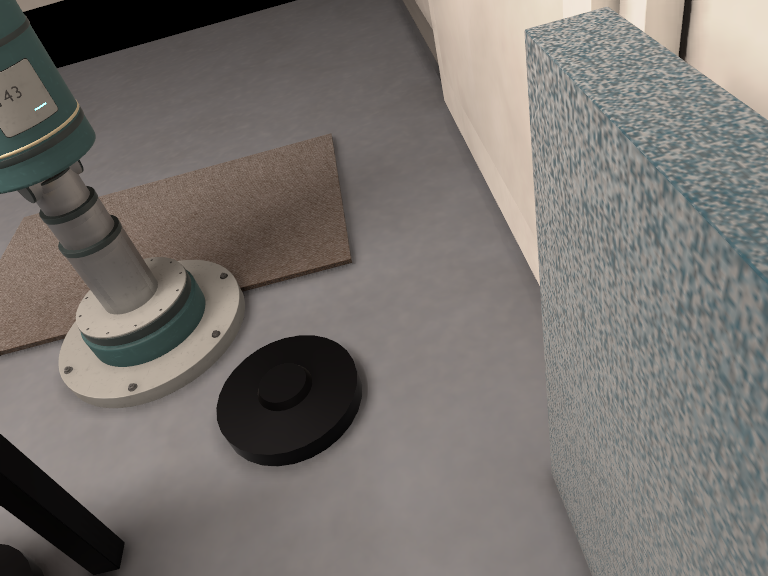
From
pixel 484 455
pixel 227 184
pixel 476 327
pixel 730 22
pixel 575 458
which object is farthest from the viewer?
pixel 227 184

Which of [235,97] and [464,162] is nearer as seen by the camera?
[464,162]

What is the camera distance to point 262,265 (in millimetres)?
1912

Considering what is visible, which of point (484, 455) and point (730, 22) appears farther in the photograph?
point (484, 455)

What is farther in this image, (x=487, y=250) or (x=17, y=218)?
(x=17, y=218)

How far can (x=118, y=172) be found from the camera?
269.9cm

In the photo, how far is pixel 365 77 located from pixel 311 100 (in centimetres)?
28.8

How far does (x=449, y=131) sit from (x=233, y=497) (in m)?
1.567

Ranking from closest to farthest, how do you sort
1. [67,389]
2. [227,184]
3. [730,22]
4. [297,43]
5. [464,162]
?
[730,22] → [67,389] → [464,162] → [227,184] → [297,43]

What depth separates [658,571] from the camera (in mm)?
651

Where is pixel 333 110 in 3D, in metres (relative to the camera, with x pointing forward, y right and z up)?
(2.679, -0.226, 0.794)

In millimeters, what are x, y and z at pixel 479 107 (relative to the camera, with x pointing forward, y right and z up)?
(1716, 273, 517)

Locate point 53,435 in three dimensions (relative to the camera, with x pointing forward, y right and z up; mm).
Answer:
(1602, -883, -394)

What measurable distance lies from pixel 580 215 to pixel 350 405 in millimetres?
915

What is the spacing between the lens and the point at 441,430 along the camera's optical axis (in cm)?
135.0

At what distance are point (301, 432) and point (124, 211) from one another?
1456 millimetres

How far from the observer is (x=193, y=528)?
130.7 cm

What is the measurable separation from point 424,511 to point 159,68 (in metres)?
3.336

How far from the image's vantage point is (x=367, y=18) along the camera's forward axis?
11.391 ft

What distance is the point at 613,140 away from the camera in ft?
1.539

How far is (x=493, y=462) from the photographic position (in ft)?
4.151

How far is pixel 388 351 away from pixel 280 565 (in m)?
0.573

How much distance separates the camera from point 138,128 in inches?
118.99
